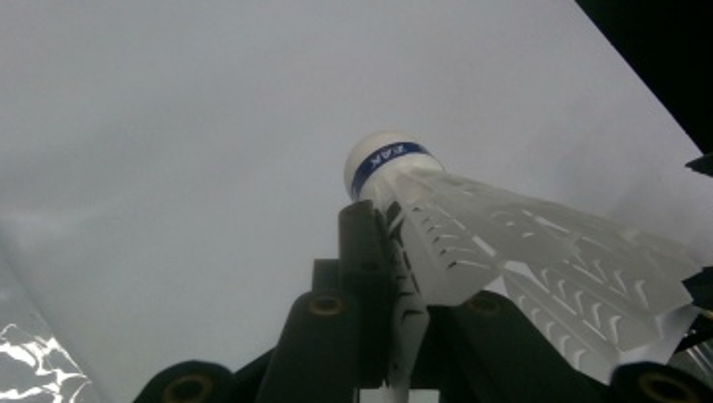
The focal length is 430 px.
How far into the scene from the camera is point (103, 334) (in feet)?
0.74

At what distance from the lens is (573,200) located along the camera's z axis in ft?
1.28

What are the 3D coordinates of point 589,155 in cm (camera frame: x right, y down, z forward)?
(22.2, -4.4, 41.7)

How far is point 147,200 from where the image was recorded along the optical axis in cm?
25.8

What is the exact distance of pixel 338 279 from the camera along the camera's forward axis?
87mm

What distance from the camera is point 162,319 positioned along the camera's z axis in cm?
24.0

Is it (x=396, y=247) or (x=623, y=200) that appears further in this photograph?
(x=623, y=200)

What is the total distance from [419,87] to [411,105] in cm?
2.2

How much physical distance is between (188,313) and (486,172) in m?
0.26

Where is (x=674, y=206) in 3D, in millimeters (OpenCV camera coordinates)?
(315, 5, 436)

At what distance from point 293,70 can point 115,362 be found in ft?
0.76

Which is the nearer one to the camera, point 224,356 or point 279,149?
point 224,356

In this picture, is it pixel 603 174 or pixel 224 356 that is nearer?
pixel 224 356

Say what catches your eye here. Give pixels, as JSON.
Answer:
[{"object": "shuttlecock", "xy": [471, 232]}]

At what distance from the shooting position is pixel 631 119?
0.46m

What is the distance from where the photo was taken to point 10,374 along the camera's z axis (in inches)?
8.09

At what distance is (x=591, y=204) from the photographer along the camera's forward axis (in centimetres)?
39.6

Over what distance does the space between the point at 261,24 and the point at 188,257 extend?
0.19 meters
